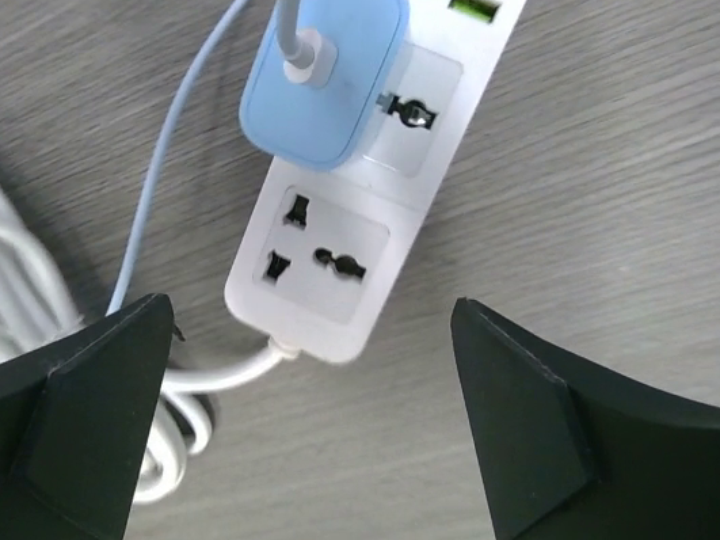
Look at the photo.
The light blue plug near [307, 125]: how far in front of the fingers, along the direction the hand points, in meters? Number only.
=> 0.011
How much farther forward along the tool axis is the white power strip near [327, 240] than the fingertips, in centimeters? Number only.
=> 2.3
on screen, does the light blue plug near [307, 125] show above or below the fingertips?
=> above
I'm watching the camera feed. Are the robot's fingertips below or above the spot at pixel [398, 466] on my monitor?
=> above
